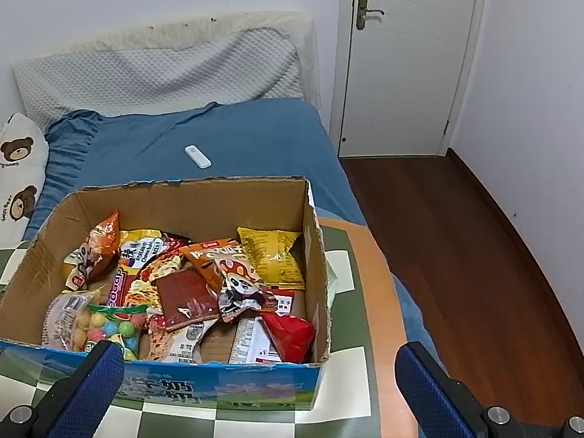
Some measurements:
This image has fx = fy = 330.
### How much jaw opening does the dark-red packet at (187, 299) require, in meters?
It's about 0.055 metres across.

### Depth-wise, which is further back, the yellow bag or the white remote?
Probably the white remote.

